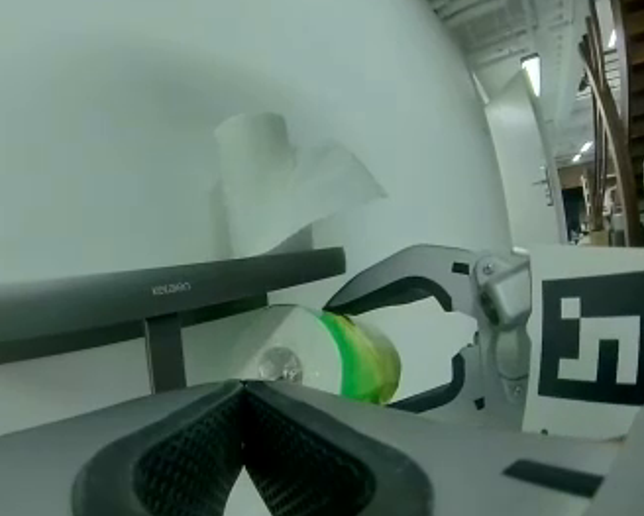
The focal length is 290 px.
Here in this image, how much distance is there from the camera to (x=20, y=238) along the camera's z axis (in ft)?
0.401

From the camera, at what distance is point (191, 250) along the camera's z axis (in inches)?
8.78

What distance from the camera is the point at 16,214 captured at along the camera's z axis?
0.393 feet

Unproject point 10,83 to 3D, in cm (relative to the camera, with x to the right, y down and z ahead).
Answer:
(-20.1, -11.9, 10.8)

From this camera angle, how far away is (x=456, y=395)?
0.179 m

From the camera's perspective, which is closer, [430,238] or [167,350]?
[167,350]

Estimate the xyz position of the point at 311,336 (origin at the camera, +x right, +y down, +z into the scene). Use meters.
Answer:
(-0.006, 0.049, 0.186)

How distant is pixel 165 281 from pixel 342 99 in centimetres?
43.3

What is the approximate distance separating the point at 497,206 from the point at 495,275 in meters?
2.177

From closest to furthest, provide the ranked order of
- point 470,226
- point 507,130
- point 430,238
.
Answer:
point 430,238 → point 470,226 → point 507,130

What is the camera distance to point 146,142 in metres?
0.193

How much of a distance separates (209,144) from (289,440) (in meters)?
0.242

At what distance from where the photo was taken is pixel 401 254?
0.703ft

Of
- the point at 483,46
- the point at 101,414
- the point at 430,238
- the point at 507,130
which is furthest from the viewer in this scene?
the point at 507,130

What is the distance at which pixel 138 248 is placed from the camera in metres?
0.187

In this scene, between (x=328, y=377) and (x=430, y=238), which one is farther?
(x=430, y=238)

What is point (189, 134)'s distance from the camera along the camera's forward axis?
0.225 m

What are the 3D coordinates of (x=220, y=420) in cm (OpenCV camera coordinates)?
(-3.0, 5.4, 8.7)

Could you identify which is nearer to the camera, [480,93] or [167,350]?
[167,350]

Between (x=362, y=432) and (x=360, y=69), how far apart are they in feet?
1.956

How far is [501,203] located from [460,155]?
1.487m

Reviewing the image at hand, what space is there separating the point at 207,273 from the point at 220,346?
13.6 cm

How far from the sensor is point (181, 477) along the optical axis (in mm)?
66
